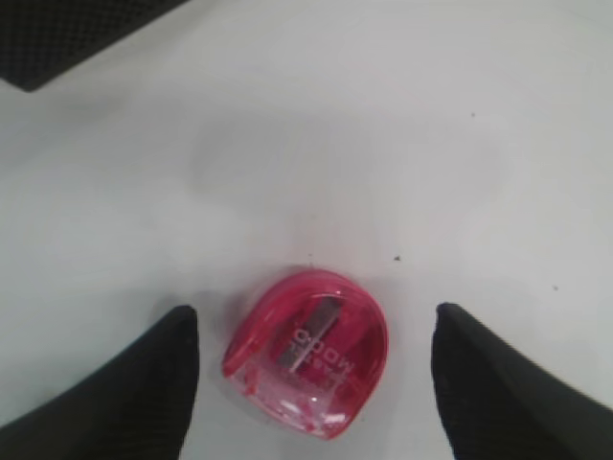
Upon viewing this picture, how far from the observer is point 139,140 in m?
0.12

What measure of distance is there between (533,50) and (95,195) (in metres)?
0.13

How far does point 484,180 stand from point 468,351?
6.3cm

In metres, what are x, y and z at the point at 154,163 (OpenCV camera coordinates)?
(-0.041, -0.014, 0.126)

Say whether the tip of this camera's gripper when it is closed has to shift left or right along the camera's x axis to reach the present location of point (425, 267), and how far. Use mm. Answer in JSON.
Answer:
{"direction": "right", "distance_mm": 33}

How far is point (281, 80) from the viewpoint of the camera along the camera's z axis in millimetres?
131

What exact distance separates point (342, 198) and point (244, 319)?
4.4cm

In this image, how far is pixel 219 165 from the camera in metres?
0.13

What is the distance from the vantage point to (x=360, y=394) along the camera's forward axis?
4.75 inches

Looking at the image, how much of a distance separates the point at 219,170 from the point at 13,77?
0.172 feet

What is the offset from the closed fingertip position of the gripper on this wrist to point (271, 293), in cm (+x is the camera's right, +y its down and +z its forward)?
(-1.2, -1.1, 0.5)

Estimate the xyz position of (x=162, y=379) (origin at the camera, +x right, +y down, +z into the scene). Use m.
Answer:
(-0.029, 0.033, 0.094)

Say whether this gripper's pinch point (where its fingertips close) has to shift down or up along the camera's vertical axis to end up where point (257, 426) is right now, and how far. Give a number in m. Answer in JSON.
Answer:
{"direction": "down", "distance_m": 0.028}

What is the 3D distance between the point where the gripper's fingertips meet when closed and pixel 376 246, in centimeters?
3.3

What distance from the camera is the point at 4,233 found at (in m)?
0.12

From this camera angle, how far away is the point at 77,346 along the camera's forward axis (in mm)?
125

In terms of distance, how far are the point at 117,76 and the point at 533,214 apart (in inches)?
4.96

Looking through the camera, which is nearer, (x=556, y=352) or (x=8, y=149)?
(x=8, y=149)

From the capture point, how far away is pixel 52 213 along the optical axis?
122 mm

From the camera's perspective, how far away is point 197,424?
0.13m

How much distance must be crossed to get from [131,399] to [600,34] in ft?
0.53

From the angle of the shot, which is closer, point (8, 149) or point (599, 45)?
point (8, 149)

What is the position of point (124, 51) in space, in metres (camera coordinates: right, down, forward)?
(-0.048, -0.043, 0.124)

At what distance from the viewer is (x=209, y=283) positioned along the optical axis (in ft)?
0.42
